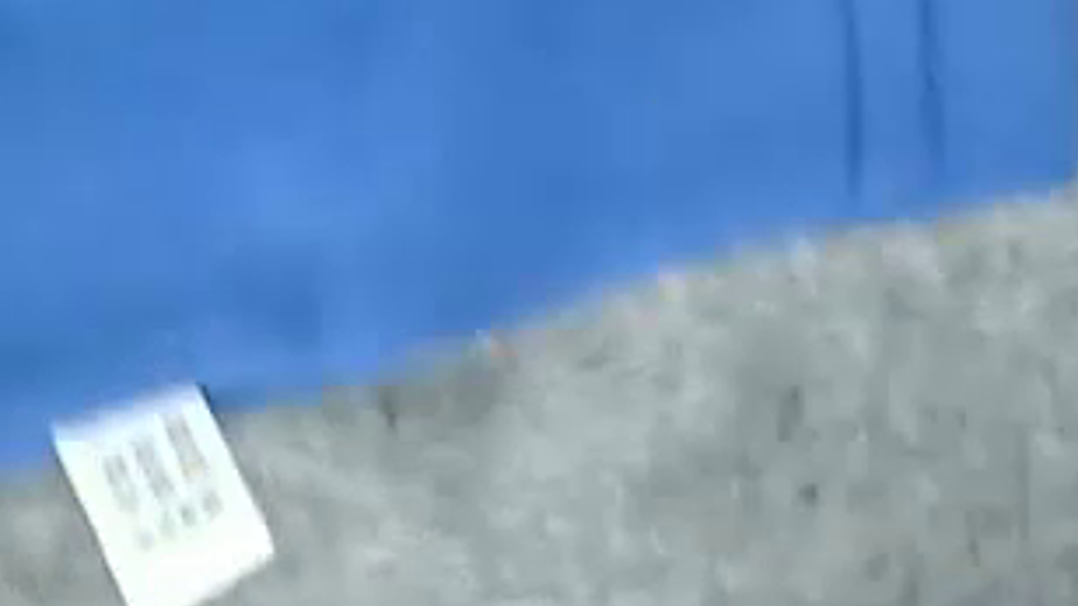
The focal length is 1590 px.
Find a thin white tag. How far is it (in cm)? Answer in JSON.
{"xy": [166, 506], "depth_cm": 17.3}
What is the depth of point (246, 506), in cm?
17.3
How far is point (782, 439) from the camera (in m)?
0.166
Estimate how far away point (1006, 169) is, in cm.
14.2
